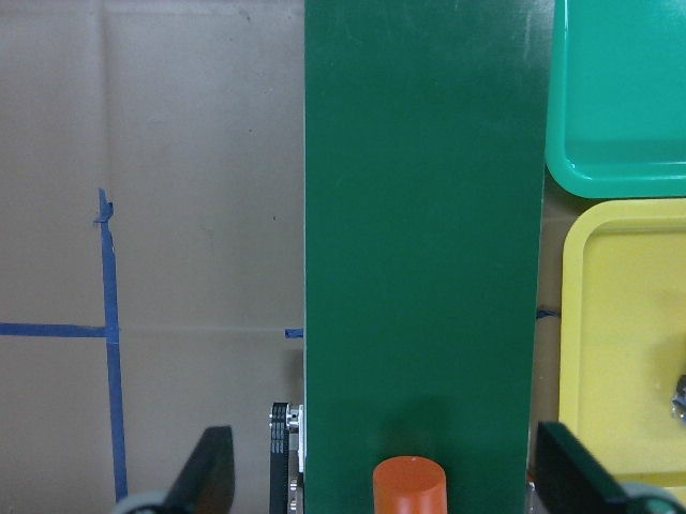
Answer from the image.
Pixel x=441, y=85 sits 11.7 inches from the camera.
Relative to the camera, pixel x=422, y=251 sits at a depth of 12.3 inches.
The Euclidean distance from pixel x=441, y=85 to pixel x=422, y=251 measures 4.0 inches.
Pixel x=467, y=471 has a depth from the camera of 13.0 inches.
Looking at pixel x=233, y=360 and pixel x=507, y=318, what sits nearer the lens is pixel x=507, y=318.
